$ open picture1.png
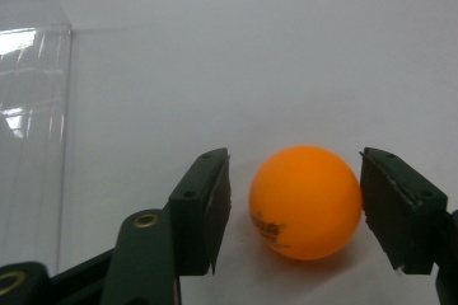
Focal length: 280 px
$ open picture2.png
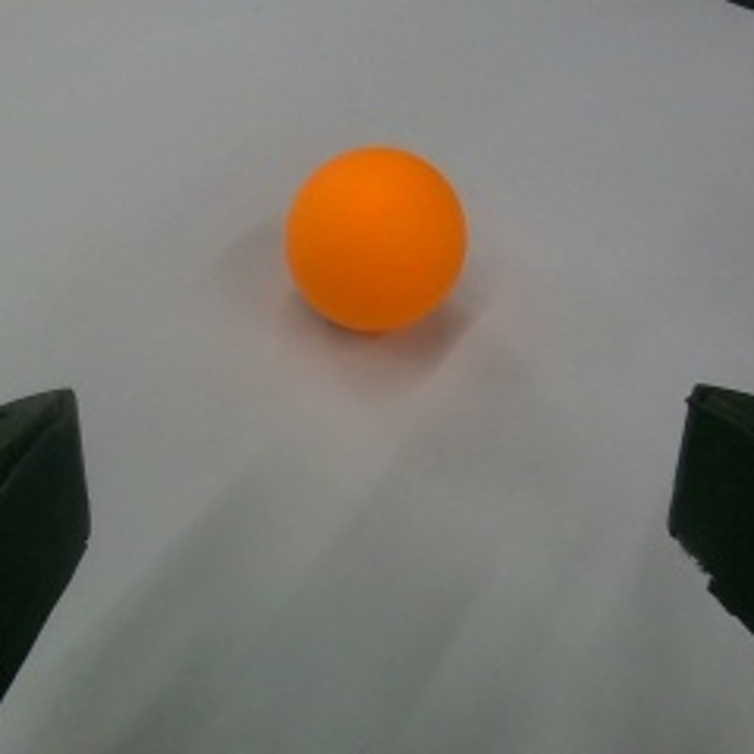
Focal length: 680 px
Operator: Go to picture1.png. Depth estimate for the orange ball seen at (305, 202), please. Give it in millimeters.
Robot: 79
